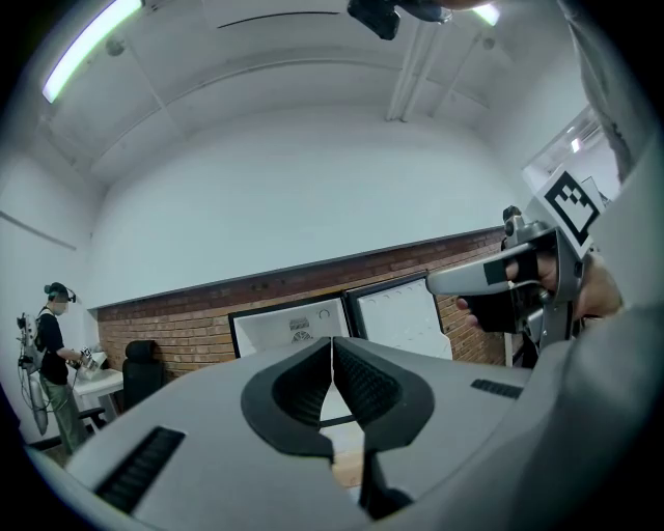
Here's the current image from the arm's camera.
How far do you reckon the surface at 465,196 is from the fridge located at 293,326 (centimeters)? 163.3 centimeters
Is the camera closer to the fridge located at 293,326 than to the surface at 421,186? yes
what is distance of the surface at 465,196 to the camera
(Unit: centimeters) 105.0 centimeters
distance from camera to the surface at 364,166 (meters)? 1.014 meters
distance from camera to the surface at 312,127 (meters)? 1.095 meters
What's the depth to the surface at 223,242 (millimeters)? 810 millimeters
